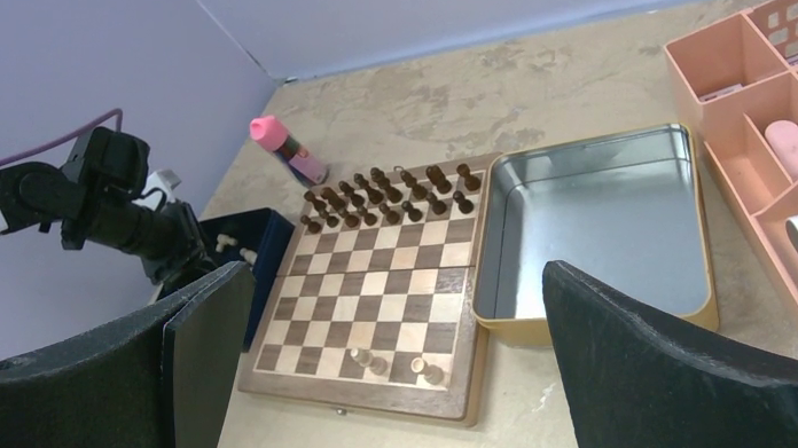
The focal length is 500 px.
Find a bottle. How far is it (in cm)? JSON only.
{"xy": [268, 132], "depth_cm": 65.5}
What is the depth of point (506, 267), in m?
0.490
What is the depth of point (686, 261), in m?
0.406
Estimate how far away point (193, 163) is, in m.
0.900
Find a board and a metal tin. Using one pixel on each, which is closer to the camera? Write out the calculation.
Board: at (373, 285), depth ≈ 54.0 cm
Metal tin: at (593, 199), depth ≈ 48.5 cm
Depths: 48.5 < 54.0
Closer to the camera: metal tin
